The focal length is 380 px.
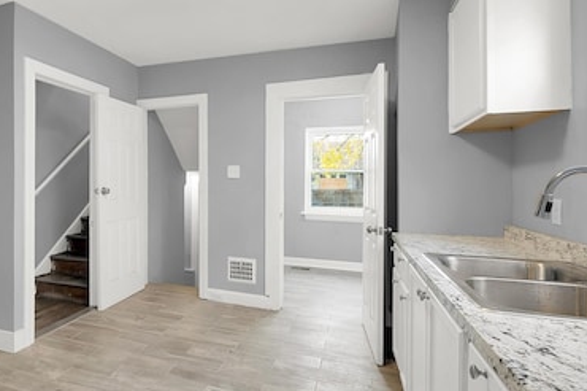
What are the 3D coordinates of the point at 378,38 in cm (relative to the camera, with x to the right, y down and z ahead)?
(68, -135, 348)

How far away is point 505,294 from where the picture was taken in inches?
61.4

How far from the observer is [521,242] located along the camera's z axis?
2.38m

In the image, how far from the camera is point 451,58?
2.53 meters

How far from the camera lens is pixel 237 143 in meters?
3.69

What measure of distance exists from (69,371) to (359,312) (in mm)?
2577

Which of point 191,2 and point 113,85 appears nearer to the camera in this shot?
point 191,2

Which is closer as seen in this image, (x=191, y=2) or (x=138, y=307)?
(x=191, y=2)

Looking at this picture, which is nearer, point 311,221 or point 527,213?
point 527,213

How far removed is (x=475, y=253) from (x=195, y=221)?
3392 millimetres

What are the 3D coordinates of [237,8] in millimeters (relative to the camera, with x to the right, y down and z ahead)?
(-443, -1367, 2740)

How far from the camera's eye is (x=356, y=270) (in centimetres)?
543

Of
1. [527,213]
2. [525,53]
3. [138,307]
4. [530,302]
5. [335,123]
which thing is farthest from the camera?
[335,123]

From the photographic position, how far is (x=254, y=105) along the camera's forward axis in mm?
3650

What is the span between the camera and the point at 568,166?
1963mm

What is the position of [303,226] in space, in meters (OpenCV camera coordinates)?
(0.08, 0.46, 5.67)

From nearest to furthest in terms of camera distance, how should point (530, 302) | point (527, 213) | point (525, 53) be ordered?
point (530, 302)
point (525, 53)
point (527, 213)

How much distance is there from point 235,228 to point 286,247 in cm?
206

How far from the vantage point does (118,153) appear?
135 inches

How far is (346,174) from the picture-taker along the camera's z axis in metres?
5.63

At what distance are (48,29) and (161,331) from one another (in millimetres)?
2549

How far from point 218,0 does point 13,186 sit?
1.97 m

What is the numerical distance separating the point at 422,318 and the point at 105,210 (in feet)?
9.20
